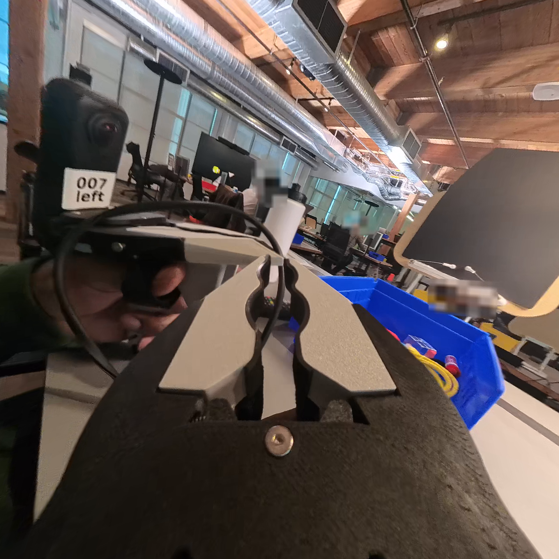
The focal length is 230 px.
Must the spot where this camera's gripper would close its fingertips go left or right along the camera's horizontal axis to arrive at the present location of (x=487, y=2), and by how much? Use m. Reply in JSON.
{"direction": "right", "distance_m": 1.983}

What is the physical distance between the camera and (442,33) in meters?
2.693

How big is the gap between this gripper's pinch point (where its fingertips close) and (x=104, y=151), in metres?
0.151

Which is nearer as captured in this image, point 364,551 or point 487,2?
point 364,551

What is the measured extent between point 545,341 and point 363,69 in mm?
4313

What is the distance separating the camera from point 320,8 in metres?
2.153

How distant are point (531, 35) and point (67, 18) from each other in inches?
258.16

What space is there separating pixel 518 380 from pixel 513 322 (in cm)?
33.0

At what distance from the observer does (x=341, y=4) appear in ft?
8.840

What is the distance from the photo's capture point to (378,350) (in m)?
0.076

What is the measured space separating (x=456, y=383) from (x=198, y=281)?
34.0 cm

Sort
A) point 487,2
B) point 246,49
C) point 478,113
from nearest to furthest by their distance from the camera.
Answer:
1. point 487,2
2. point 478,113
3. point 246,49

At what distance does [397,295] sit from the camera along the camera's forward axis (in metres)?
0.501

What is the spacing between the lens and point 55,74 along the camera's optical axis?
383.9cm

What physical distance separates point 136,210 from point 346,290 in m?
0.341

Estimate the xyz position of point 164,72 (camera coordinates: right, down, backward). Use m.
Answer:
(-1.317, -2.374, -2.695)

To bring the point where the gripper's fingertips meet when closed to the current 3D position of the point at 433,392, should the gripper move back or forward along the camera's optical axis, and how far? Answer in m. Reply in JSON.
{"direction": "back", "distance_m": 0.089}

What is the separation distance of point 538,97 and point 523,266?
3.532 metres

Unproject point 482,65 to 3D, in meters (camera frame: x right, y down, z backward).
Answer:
(2.381, -2.507, -2.749)

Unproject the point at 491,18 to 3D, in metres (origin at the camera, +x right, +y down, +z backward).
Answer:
(2.138, -2.624, -2.360)

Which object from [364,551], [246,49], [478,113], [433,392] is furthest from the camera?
[246,49]

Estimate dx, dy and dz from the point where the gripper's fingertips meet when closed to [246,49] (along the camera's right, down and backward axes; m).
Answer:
(-0.578, -4.024, -3.957)

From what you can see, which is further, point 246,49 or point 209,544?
point 246,49

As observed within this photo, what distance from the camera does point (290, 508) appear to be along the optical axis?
0.136ft

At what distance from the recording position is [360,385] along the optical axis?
2.60 inches

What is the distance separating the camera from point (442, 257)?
0.597 m

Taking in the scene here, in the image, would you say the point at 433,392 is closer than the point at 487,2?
Yes
